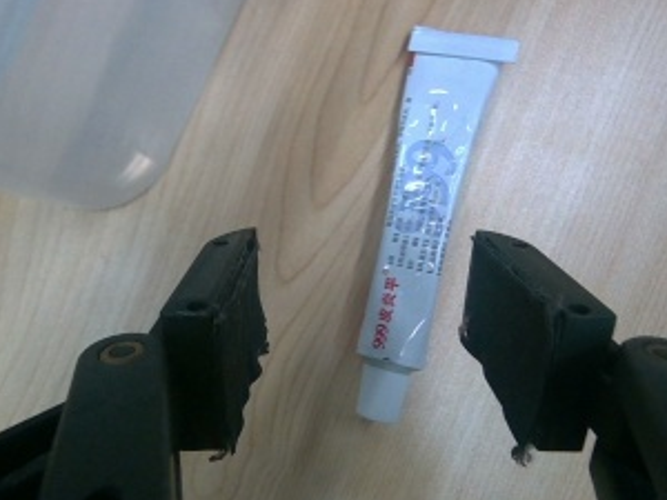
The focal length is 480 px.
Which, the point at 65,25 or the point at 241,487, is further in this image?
the point at 241,487

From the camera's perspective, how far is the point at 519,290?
8.5 cm

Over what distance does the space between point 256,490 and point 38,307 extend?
99mm

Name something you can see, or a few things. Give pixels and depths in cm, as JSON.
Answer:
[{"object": "small white tube", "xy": [416, 203], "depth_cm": 15.0}]

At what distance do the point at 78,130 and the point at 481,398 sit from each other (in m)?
0.14

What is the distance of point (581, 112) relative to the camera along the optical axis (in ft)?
0.54

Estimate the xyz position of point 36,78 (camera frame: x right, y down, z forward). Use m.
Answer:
(-0.056, -0.032, 0.089)

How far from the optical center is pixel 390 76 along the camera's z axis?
16.7cm

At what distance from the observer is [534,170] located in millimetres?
165

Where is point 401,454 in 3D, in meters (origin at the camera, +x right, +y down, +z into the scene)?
(0.023, 0.069, 0.162)

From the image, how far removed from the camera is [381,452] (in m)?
0.16

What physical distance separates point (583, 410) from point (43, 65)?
0.369ft

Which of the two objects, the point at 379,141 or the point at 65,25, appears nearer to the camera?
the point at 65,25

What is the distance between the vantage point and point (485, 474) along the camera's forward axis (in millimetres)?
161

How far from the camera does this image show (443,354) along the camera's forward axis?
0.535 ft

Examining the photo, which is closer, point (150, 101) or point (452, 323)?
point (150, 101)

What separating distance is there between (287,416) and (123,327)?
6.5 centimetres

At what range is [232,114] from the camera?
0.17 m
